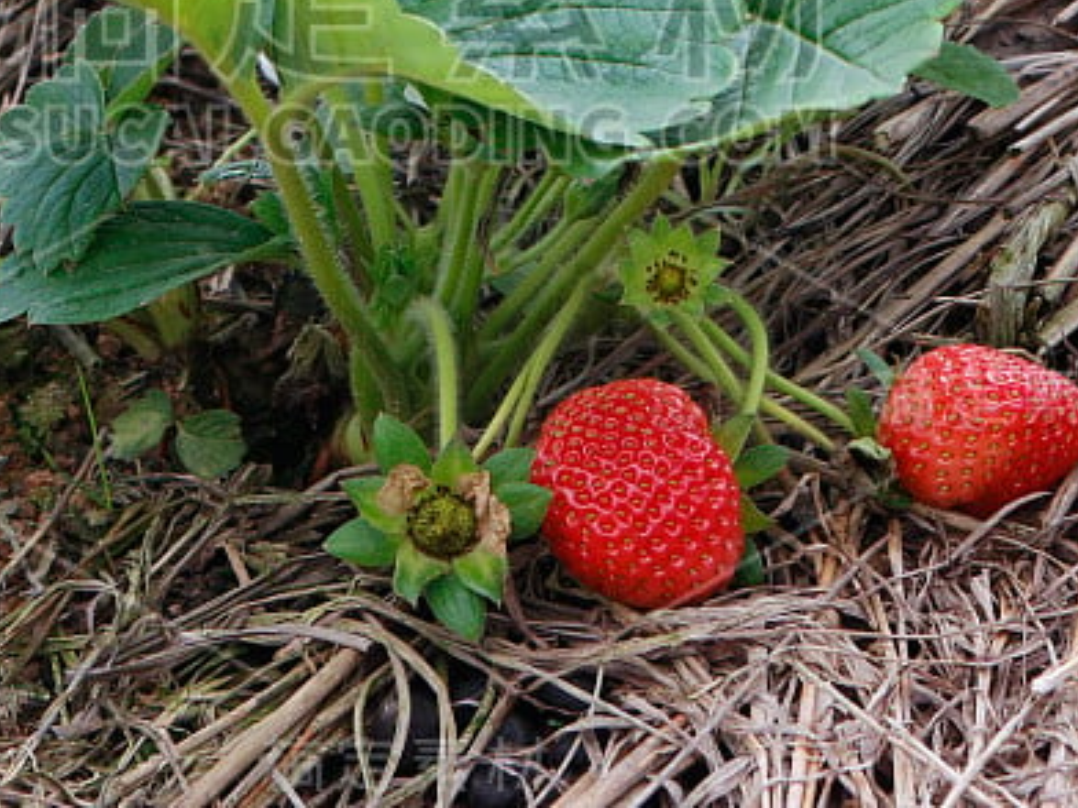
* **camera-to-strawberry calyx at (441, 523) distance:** 15.9 inches
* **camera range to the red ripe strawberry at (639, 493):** 15.9 inches
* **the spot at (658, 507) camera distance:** 15.9 inches
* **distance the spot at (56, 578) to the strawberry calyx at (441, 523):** 2.9 inches
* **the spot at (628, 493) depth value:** 15.9 inches
